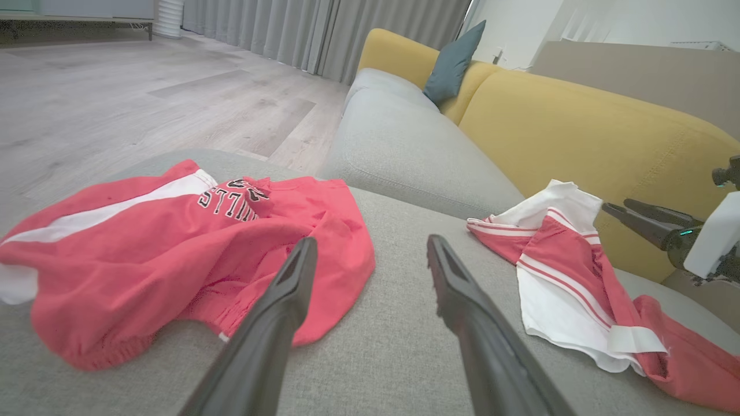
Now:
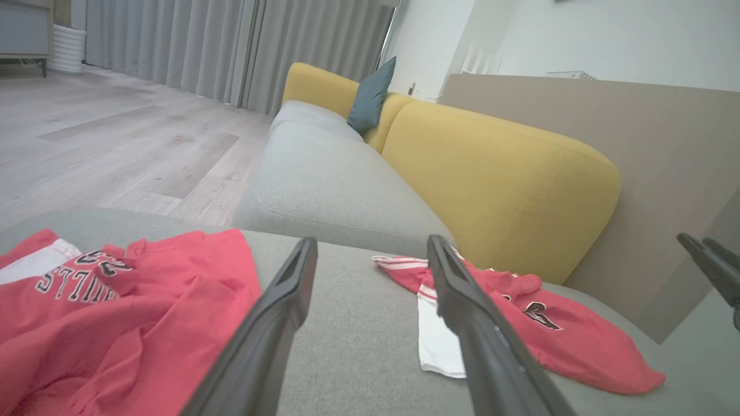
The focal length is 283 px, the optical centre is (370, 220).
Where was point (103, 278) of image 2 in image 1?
[249, 202]
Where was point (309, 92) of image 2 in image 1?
[385, 59]
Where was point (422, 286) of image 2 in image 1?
[523, 256]
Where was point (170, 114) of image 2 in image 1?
[255, 79]
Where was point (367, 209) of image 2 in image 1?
[451, 178]
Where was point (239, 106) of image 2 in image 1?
[315, 74]
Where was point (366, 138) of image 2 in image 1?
[443, 109]
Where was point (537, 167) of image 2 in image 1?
[656, 147]
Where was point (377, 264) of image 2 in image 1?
[470, 229]
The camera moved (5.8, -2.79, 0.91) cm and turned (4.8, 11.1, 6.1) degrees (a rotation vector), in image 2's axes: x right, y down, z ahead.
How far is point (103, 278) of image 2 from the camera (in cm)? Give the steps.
Match in image 1: (249, 202)
Lens distortion: too large to triangulate
Depth ≈ 21.3 cm
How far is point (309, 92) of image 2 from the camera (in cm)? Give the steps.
Match in image 1: (385, 59)
Lens distortion: small
Corrected for the turn = (385, 59) rotated by (-4.8, -11.1, -6.1) degrees = (315, 89)
Disparity in x = 315 - 309 = 6 px, too small to triangulate
Depth ≈ 260.5 cm
